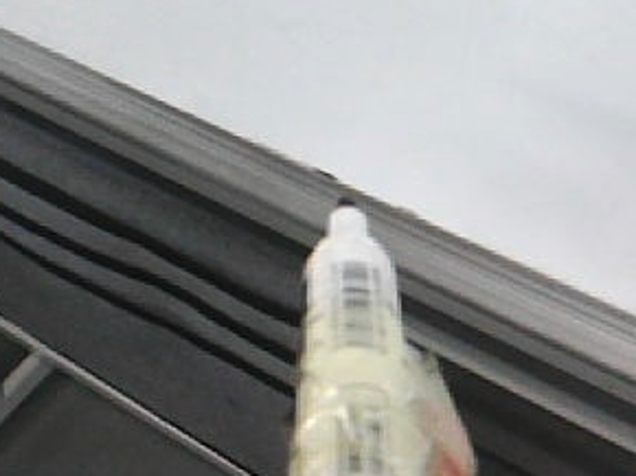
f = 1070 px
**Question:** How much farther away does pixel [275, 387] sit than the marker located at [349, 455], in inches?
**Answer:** Just about 18.4 inches.

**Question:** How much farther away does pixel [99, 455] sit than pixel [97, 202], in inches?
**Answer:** Just about 27.9 inches.

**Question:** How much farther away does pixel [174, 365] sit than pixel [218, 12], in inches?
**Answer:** Just about 11.2 inches.

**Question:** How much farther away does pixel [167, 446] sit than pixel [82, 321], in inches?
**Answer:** Just about 21.8 inches.

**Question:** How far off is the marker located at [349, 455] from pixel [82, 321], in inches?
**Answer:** Just about 24.2 inches.

